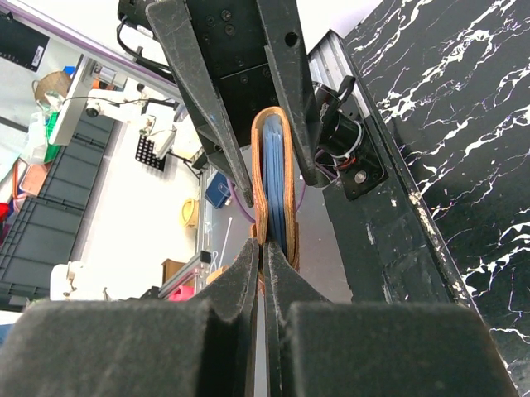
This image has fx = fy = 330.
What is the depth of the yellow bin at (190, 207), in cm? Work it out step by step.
Actual size: about 23.9 cm
Opposite edges: (189, 198), (189, 227)
Size in pixels = 227 - 198 = 29 px
Depth = focal length * actual size / size in pixels = 330 * 23.9 / 29 = 272.0 cm
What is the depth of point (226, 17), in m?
0.182
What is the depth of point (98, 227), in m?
2.269
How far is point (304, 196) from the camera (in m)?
0.582
